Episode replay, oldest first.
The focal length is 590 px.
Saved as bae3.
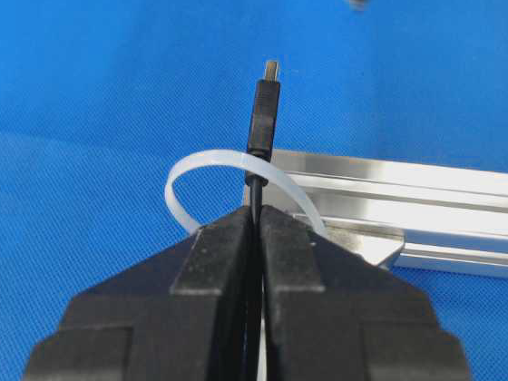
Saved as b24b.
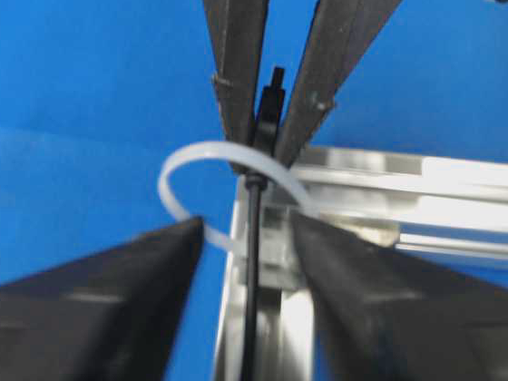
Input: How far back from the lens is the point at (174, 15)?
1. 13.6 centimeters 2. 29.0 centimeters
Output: 2
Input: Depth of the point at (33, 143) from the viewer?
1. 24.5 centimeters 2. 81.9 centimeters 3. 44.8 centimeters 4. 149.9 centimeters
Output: 1
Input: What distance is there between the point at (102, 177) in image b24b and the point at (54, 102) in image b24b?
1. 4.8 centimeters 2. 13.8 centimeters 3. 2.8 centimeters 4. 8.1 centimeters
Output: 1
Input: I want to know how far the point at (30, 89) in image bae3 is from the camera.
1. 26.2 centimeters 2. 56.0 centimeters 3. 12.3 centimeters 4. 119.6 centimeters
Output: 1
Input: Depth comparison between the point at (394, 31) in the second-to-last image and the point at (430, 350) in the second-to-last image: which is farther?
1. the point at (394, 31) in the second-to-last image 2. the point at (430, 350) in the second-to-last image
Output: 1
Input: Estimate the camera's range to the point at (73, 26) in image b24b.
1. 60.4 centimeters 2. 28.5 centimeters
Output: 2
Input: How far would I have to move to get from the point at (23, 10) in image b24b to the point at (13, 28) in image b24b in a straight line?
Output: 1.3 centimeters.
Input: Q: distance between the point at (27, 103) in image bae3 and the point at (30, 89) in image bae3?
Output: 0.9 centimeters.
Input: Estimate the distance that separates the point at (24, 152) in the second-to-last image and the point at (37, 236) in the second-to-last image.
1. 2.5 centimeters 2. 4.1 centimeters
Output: 2
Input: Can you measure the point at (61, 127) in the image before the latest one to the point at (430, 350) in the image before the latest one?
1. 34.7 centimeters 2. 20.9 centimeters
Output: 2
